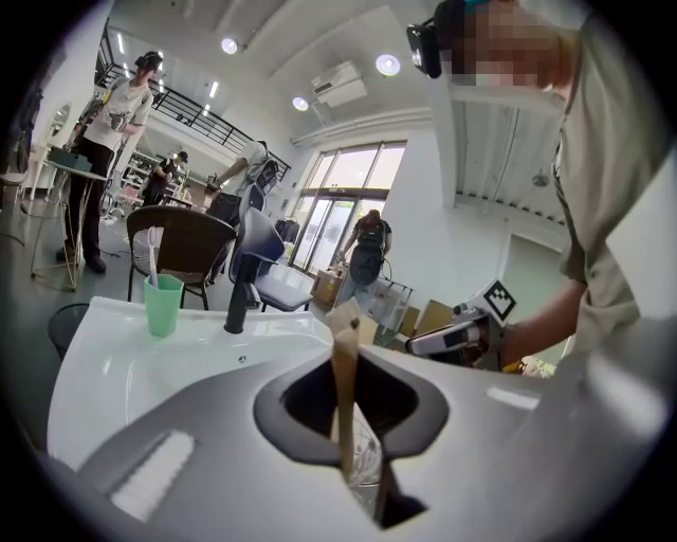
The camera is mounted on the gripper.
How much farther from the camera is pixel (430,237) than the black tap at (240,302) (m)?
2.26 metres

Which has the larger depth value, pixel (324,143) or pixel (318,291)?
pixel (324,143)

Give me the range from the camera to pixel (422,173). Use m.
2.76 metres

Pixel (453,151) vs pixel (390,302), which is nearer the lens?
pixel (453,151)

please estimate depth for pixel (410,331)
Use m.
2.36 metres

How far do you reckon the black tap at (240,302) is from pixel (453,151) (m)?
2.26 metres

